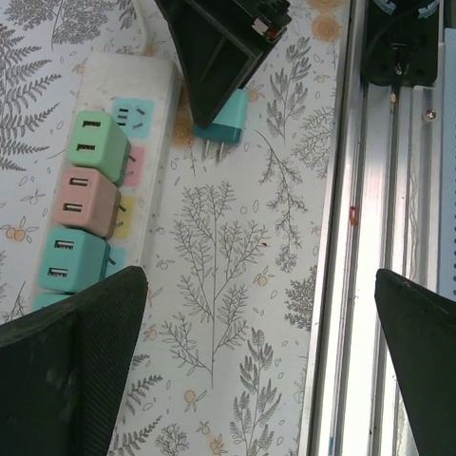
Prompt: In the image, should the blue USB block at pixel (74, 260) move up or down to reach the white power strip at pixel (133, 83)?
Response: up

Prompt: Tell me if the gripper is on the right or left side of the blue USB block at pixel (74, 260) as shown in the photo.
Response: right

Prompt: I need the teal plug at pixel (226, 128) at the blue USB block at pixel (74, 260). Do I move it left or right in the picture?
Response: left

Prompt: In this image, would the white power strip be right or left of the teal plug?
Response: left

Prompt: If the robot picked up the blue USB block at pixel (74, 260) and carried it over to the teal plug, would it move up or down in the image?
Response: up

